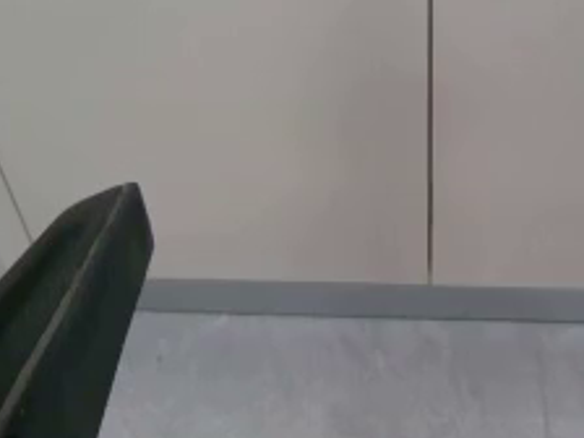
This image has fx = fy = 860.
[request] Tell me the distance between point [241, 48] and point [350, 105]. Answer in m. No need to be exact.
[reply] 0.11
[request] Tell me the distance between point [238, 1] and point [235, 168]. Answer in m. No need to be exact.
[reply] 0.17
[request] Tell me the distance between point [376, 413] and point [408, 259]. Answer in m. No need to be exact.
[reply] 0.18
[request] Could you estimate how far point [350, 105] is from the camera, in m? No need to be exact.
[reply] 0.75
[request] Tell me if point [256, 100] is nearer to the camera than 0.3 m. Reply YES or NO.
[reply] NO
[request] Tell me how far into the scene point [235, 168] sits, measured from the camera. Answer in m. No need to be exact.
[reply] 0.81
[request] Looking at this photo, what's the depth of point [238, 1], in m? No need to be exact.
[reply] 0.69
